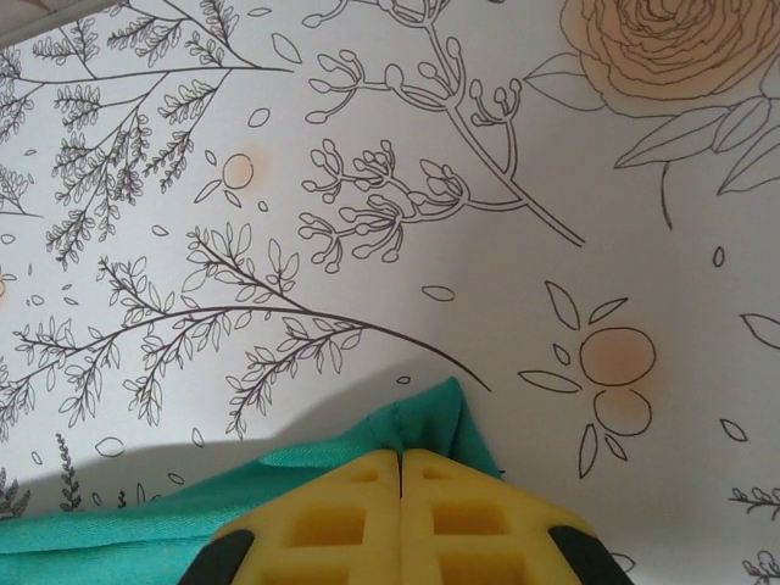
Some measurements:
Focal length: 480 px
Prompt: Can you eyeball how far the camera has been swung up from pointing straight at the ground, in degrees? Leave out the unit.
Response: 21

